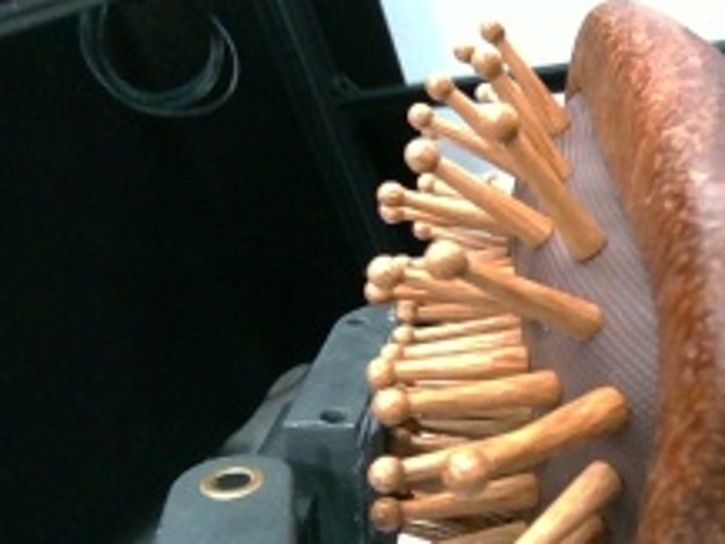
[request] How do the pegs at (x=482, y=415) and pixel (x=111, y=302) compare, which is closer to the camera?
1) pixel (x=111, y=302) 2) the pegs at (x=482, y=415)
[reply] 2
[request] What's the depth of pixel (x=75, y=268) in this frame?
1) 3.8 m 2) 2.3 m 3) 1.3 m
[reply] 3
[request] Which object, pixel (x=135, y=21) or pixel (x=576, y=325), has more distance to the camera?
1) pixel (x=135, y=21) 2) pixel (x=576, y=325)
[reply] 1
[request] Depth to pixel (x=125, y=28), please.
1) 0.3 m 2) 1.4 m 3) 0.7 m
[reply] 2
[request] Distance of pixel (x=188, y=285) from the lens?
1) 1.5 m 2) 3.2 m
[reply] 1
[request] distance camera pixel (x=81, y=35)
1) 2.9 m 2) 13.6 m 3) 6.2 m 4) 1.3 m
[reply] 4
